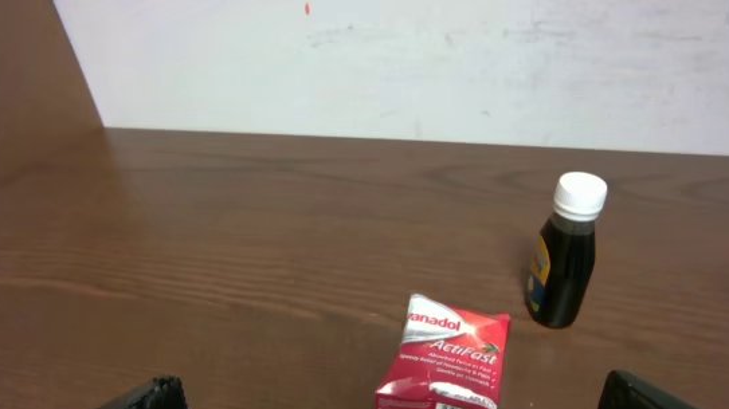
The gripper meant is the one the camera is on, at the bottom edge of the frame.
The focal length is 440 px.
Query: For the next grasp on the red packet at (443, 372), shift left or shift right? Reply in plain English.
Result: In the photo, the red packet at (443, 372) is found to the right of the gripper.
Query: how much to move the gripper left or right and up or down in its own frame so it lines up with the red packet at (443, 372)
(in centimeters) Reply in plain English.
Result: Aligning the claw with the red packet at (443, 372) in the gripper frame takes 3.5 cm right and 10.5 cm down.
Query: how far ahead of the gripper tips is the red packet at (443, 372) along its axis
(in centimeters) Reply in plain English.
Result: The axial distance from the jaws to the red packet at (443, 372) is 12.1 cm.
